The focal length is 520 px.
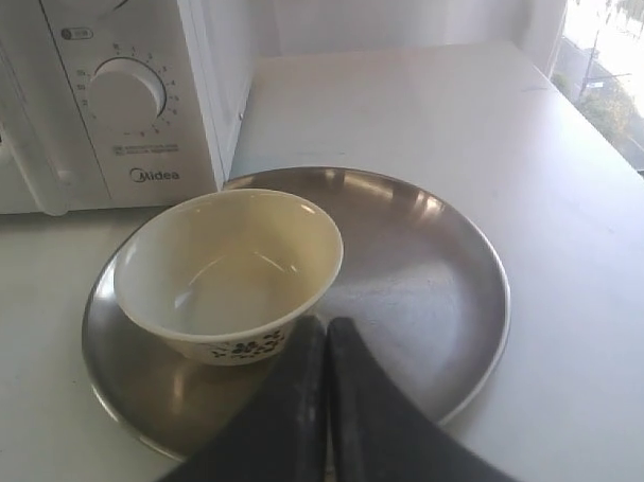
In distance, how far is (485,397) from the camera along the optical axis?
297 millimetres

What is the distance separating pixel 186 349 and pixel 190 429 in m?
0.041

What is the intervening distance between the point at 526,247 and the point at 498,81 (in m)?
0.321

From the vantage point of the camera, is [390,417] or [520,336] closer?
[390,417]

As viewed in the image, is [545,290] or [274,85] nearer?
[545,290]

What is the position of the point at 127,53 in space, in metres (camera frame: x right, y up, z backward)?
(-0.124, 0.120, -0.330)

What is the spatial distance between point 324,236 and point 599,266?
20.0cm

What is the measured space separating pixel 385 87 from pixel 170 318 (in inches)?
16.64

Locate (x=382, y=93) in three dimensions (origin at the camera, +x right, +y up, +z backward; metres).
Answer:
(0.073, 0.178, -0.625)

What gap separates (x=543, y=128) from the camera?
21.13 inches

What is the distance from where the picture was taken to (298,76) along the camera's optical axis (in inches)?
26.76

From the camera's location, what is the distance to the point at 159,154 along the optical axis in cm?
38.8

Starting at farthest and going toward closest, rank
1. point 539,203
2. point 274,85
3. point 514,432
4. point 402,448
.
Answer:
1. point 274,85
2. point 539,203
3. point 514,432
4. point 402,448

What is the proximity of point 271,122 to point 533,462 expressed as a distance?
0.425 metres

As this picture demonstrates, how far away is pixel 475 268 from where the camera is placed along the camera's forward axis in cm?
36.5

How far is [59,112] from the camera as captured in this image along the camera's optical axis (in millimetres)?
357

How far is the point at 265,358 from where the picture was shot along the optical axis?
306mm

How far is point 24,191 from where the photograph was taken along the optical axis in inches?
16.46

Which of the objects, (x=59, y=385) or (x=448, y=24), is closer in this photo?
(x=59, y=385)

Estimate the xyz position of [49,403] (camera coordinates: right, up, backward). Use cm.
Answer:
(-15.6, -9.3, -30.5)

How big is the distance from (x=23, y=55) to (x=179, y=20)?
10.1cm

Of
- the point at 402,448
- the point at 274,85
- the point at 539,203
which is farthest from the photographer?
the point at 274,85

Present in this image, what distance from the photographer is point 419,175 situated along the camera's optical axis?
478 mm
